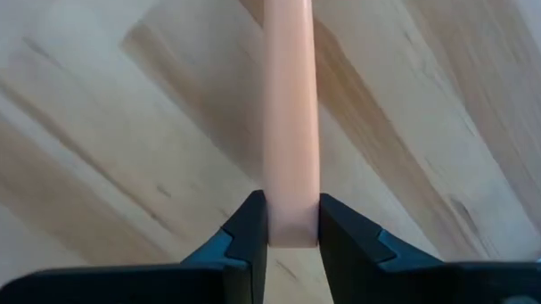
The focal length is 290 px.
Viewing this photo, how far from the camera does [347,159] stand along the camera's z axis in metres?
0.124

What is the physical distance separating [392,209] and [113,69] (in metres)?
0.131

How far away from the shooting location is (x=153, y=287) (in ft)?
0.113

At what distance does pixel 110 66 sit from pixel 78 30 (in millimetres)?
15

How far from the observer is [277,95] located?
0.308 feet

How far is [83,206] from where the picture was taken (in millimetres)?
129

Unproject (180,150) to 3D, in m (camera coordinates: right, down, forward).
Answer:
(-0.037, -0.001, 0.121)

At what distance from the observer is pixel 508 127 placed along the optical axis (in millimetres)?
120

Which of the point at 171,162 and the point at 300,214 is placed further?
the point at 171,162

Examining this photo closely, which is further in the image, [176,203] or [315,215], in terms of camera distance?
[176,203]

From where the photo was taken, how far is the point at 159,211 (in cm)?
13.1

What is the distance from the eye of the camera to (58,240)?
0.443 ft

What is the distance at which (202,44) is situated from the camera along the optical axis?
0.349 feet

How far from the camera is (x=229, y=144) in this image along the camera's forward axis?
0.395ft

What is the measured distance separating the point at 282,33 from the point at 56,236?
13.6 centimetres

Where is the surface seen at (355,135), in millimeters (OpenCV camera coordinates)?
(35, -7, 120)

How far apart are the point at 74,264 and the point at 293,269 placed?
0.108 m

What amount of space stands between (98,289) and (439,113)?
12.6 centimetres

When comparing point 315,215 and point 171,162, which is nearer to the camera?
point 315,215

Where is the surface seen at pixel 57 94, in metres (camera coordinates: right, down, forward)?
(-0.083, -0.022, 0.112)

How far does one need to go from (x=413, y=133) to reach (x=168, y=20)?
10.5cm
